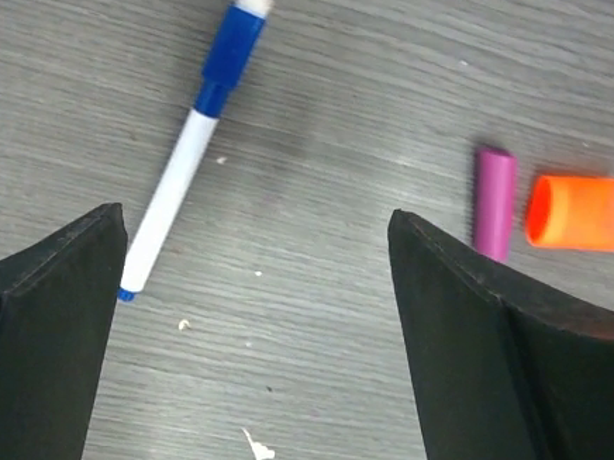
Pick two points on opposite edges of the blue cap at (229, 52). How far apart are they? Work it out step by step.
True span ≈ 1.1 cm
Edge pixels: (213, 45), (246, 60)
Span in pixels = √((246 − 213)² + (60 − 45)²) = 36 px
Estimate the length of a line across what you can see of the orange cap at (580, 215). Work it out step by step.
True span ≈ 2.5 cm
Edge pixels: (579, 248), (583, 178)
Span in pixels = √((583 − 579)² + (248 − 178)²) = 70 px
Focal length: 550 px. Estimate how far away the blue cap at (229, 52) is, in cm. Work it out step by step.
Distance = focal length × true span ÷ span in pixels = 550 × 1.1 ÷ 36 = 16.8 cm
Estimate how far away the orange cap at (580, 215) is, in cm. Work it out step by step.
Distance = focal length × true span ÷ span in pixels = 550 × 2.5 ÷ 70 = 19.6 cm
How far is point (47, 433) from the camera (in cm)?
9.4
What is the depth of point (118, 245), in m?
0.141
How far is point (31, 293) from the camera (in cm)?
8.7
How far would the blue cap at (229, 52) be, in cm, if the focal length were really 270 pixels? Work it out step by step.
Distance = focal length × true span ÷ span in pixels = 270 × 1.1 ÷ 36 = 8.2 cm
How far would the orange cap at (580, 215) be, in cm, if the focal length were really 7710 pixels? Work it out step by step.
Distance = focal length × true span ÷ span in pixels = 7710 × 2.5 ÷ 70 = 275.4 cm
